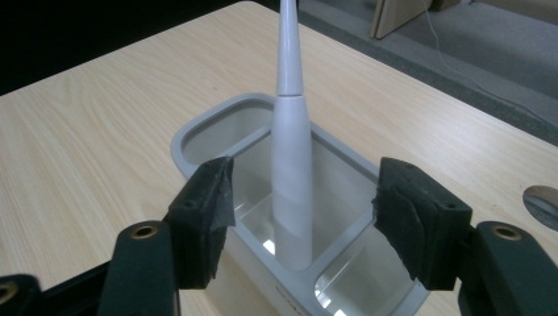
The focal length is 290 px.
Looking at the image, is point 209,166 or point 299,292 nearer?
point 209,166

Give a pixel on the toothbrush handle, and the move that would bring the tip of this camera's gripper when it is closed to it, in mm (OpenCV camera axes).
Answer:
(292, 163), offset (-1, -3, 47)

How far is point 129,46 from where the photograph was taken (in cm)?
43.5

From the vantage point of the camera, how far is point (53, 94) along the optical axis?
369 mm

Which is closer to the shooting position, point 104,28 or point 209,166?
point 209,166

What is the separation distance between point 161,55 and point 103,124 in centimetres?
14.4

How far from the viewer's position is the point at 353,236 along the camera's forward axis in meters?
0.129

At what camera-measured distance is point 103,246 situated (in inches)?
9.53

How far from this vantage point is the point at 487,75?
1.323m

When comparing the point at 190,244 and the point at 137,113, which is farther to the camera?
the point at 137,113

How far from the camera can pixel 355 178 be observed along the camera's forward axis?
0.162 m

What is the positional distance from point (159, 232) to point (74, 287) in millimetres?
20

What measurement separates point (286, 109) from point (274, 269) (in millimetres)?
80

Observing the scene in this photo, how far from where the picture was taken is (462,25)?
1600mm

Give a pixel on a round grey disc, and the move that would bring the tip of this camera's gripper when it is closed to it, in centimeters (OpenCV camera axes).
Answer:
[542,198], offset (25.0, 3.3, 16.6)

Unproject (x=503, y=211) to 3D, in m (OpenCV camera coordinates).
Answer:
(0.205, 0.049, 0.258)

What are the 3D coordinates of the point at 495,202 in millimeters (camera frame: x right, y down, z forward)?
(202, 41, 264)

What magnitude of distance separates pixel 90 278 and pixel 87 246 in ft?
0.736

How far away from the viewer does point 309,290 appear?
114mm

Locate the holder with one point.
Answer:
(198, 141)
